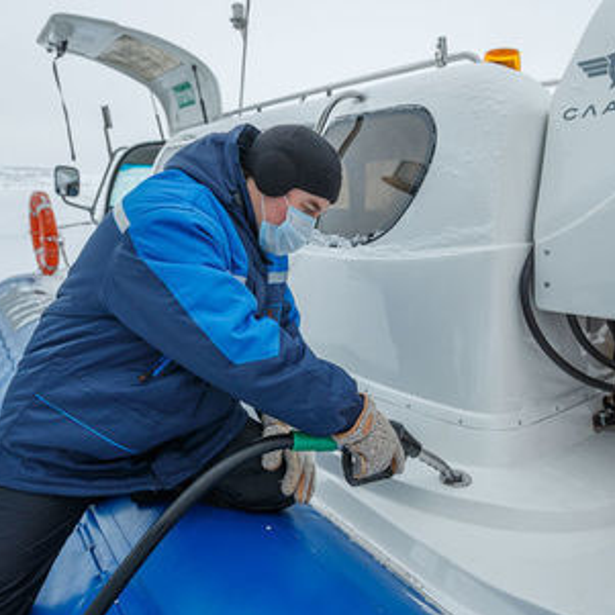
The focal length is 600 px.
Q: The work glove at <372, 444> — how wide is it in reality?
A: 0.11 m.
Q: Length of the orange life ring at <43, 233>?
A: 0.67 m.
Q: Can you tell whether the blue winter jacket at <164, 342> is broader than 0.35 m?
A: Yes.
